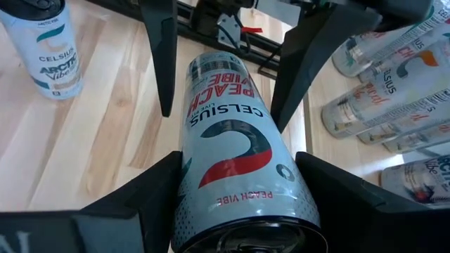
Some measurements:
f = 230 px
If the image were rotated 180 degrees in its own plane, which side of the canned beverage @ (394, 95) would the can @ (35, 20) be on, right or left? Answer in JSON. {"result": "right"}
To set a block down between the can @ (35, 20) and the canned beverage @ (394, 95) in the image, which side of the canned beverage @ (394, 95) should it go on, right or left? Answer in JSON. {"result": "left"}
